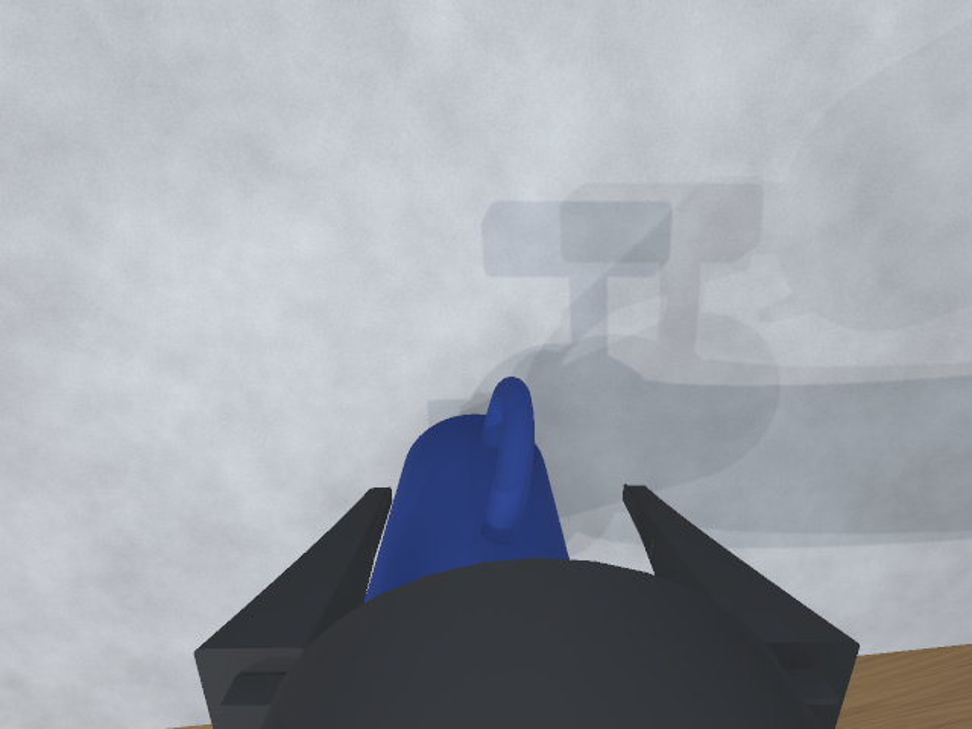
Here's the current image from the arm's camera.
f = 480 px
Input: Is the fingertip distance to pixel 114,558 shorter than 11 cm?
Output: no
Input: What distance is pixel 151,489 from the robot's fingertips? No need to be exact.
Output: 19 cm
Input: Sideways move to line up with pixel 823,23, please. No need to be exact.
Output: right 12 cm
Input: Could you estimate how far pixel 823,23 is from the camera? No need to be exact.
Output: 17 cm
